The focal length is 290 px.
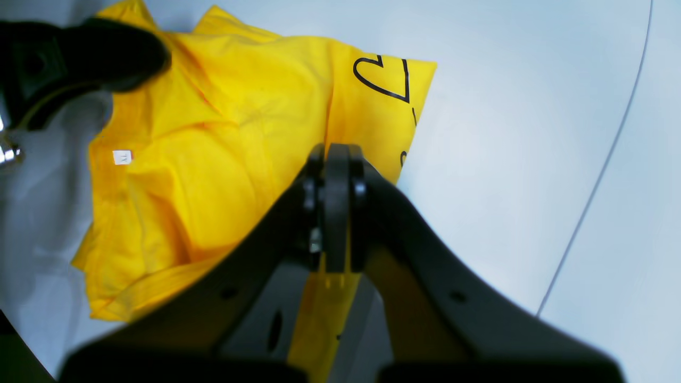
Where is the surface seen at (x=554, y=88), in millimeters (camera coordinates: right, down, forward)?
(151, -74, 206)

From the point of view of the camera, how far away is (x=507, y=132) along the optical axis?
20.5 cm

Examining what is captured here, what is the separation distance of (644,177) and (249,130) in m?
0.26

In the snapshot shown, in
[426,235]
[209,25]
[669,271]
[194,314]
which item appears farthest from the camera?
[209,25]

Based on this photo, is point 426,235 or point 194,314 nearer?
point 194,314

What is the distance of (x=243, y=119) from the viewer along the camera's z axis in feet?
0.68

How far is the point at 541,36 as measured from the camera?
8.41 inches

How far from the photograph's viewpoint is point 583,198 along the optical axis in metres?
0.19

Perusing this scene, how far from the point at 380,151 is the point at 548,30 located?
0.16 metres

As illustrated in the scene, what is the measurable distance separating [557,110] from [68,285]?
1.316ft

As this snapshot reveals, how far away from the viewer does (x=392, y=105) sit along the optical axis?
19.7cm

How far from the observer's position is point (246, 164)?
0.681 ft

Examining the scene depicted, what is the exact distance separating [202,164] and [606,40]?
302 mm

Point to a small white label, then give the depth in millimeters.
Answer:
(122, 157), 211 millimeters

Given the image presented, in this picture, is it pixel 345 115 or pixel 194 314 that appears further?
pixel 345 115

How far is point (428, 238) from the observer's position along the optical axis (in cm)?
7.4

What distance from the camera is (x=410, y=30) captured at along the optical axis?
9.13 inches

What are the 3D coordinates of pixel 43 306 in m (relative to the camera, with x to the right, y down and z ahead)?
(-0.247, 0.095, 0.237)
